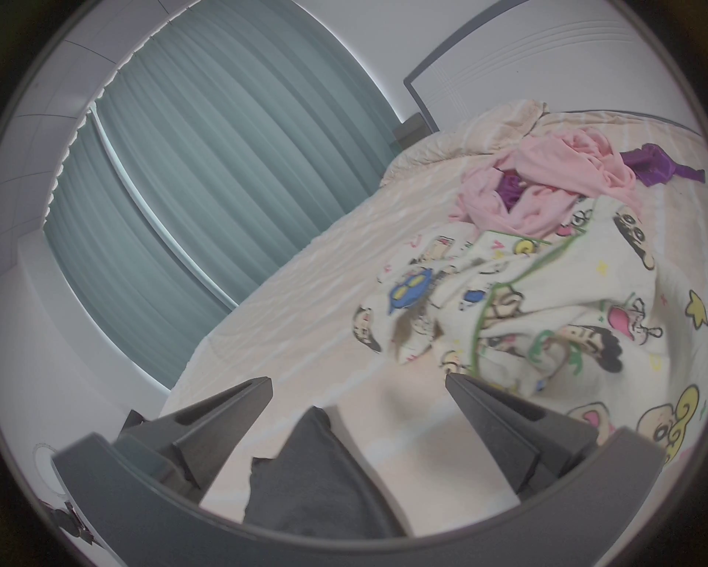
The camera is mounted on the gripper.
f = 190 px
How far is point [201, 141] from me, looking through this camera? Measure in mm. About 848 millimetres.
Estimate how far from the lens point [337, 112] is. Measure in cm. Its depth is about 101.6 centimetres.
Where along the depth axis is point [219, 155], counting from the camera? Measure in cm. I'd estimate 92.4 centimetres.
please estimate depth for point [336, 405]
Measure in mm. I'd say 172 millimetres.
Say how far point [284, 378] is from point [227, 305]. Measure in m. approx 1.352 metres
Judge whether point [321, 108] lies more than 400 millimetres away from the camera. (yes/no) Yes.
